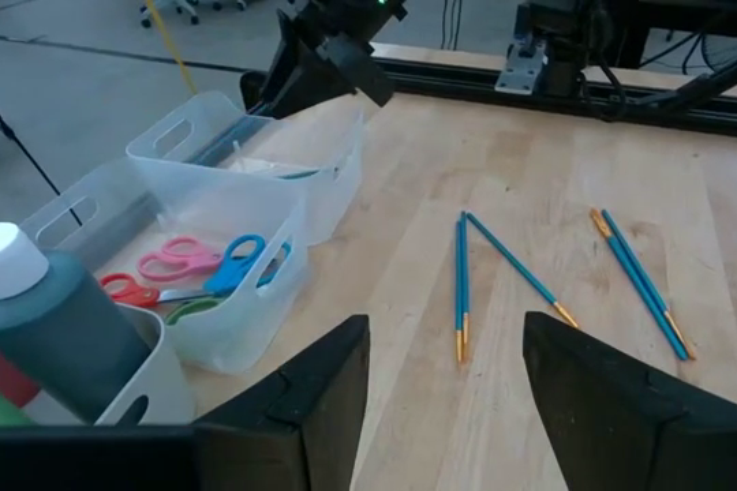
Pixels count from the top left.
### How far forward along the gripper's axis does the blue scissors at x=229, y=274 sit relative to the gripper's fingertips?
The blue scissors at x=229, y=274: 24.7 cm.

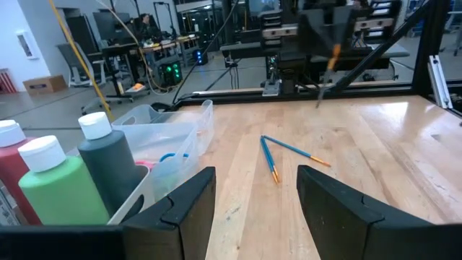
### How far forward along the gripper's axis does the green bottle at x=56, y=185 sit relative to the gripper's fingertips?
The green bottle at x=56, y=185: 7.0 cm.

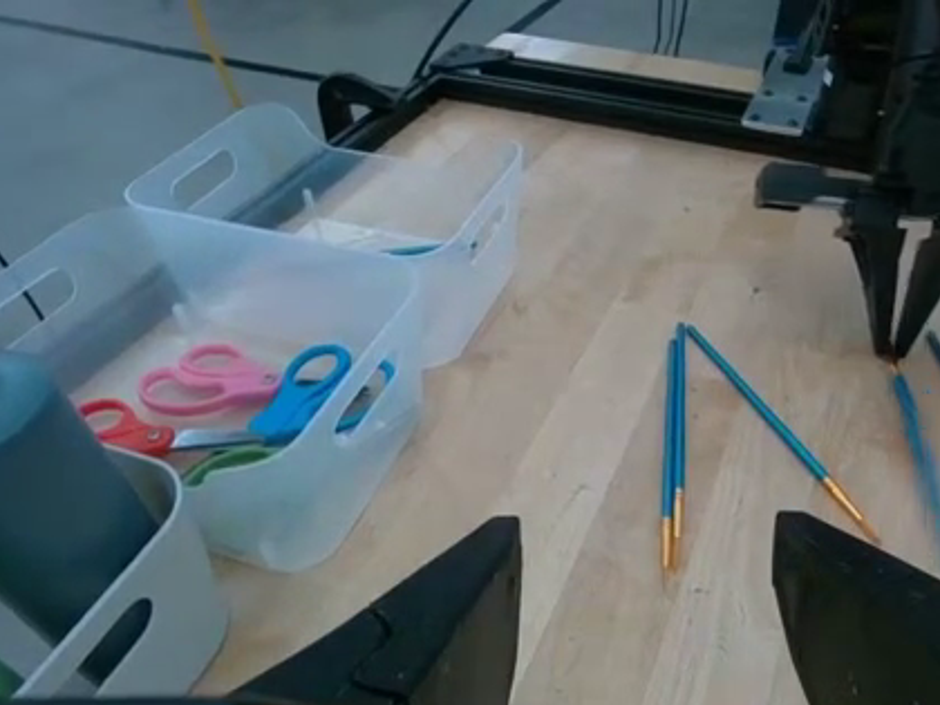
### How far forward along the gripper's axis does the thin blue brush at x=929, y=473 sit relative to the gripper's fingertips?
The thin blue brush at x=929, y=473: 23.5 cm.

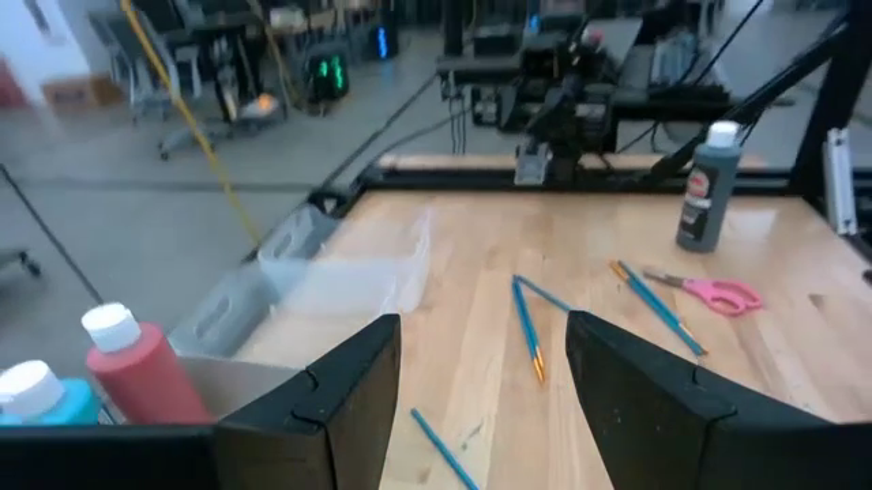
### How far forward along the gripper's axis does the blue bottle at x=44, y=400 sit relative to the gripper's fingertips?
The blue bottle at x=44, y=400: 12.1 cm.

